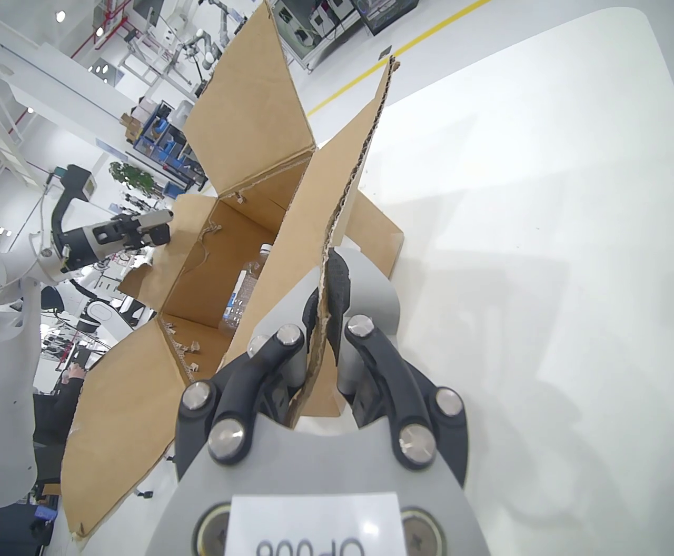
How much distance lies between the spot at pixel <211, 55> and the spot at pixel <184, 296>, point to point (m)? 5.217
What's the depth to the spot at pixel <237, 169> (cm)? 34.7
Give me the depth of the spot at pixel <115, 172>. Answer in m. 5.061
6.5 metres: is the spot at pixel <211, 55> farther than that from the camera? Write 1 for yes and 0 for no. 0
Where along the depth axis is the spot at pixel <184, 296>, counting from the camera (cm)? 40.2
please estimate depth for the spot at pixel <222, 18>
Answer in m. 3.985
